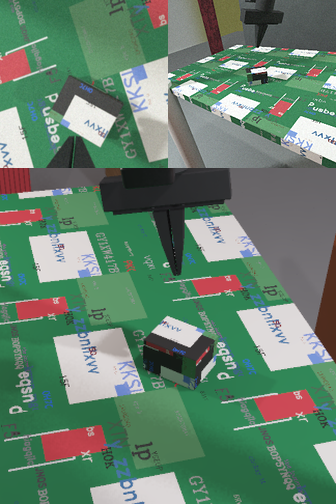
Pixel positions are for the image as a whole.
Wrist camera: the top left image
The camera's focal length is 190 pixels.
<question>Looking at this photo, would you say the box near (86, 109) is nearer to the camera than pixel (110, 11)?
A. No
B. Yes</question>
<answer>B</answer>
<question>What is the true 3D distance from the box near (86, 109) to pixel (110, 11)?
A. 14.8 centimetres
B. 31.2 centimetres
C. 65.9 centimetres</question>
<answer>A</answer>
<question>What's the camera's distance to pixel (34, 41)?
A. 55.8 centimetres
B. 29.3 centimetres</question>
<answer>B</answer>
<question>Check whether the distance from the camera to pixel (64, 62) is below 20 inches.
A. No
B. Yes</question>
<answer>B</answer>
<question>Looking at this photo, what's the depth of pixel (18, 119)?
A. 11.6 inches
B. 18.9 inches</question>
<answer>A</answer>
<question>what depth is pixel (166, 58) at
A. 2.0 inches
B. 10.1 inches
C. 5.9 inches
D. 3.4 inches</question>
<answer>B</answer>
